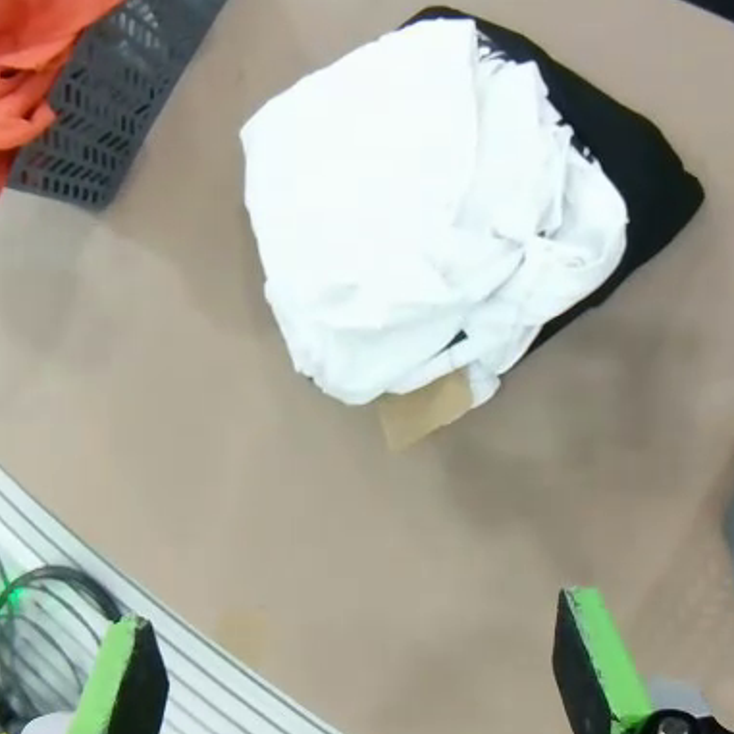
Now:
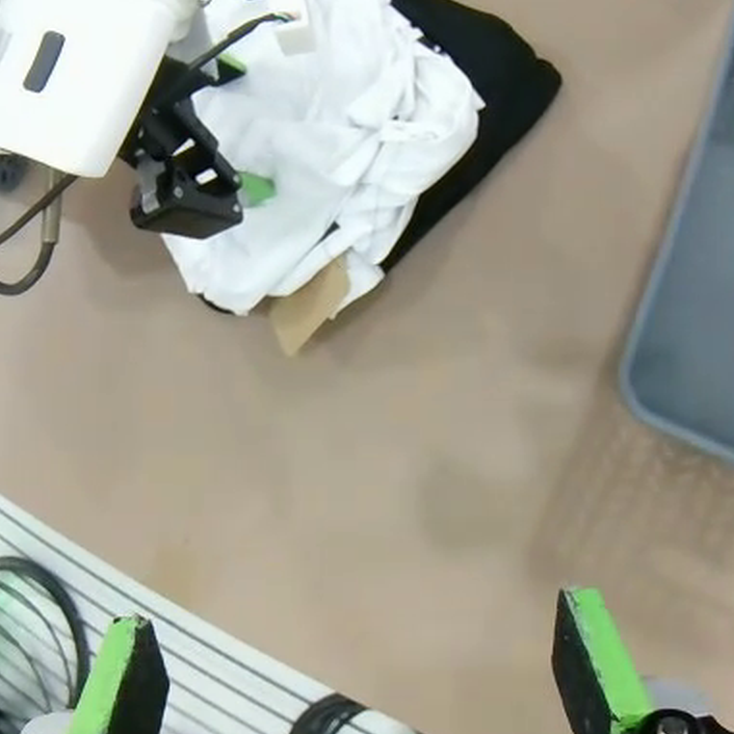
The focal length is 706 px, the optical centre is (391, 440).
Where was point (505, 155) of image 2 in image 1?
[639, 268]
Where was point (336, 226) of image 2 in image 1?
[463, 335]
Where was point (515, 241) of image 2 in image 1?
[636, 362]
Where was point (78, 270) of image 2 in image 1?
[169, 311]
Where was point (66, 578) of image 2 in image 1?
[121, 597]
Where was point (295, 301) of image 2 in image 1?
[408, 400]
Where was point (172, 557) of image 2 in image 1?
[245, 620]
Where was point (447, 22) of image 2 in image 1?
[597, 118]
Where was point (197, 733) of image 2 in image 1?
out of view
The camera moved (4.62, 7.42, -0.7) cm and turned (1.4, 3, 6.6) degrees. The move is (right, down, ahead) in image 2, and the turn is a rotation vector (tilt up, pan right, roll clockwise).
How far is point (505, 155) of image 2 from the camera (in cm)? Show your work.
Match in image 1: (639, 268)
Lens distortion: too large to triangulate
Depth by eye ≈ 44.2 cm
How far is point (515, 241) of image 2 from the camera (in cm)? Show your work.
Match in image 1: (636, 362)
Lens distortion: too large to triangulate
Depth by eye ≈ 44.3 cm
